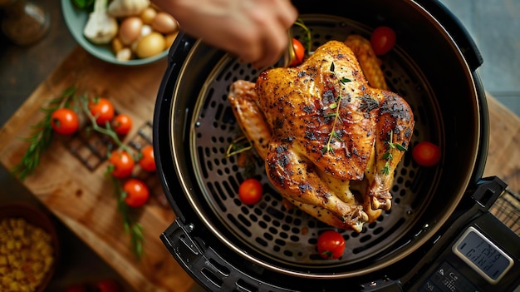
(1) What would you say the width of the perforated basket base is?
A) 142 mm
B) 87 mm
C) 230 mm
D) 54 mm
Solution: C
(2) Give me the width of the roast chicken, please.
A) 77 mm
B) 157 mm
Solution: B
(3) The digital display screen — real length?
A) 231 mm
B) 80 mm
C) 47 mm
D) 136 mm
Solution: C
